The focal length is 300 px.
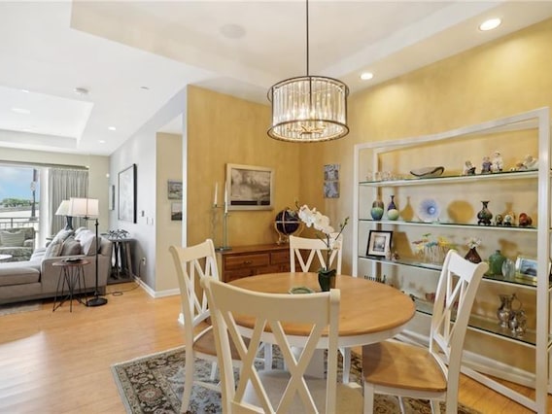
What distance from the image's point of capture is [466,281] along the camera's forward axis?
4.95 feet

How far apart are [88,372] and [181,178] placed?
276 cm

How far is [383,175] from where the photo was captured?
2955mm

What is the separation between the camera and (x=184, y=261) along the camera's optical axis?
1.93 meters

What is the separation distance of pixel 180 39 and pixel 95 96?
5.31 feet

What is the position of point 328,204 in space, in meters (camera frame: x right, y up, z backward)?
(0.68, 0.03, -3.81)

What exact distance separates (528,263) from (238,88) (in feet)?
10.2

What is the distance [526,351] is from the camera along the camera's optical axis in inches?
86.0

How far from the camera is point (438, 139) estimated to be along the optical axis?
250 centimetres

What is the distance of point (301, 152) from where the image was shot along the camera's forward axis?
4.18 m

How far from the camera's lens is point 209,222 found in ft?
11.3

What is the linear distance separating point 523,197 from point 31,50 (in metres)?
4.15

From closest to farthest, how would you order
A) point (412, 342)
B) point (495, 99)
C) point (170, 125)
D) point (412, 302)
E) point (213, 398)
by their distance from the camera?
point (412, 302), point (213, 398), point (495, 99), point (412, 342), point (170, 125)

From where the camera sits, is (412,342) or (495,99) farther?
(412,342)

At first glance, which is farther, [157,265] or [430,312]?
[157,265]

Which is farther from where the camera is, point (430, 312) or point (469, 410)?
point (430, 312)

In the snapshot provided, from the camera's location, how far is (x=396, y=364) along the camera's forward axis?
151 centimetres

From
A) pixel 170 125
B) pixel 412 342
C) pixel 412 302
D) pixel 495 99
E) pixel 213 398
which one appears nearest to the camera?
pixel 412 302

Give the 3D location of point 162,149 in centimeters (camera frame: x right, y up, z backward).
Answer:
(-163, 83, -432)

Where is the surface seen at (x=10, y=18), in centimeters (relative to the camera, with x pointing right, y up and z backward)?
(-192, 135, -218)

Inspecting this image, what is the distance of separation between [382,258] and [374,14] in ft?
6.93

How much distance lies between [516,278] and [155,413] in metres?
2.58

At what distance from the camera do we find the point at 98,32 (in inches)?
94.3
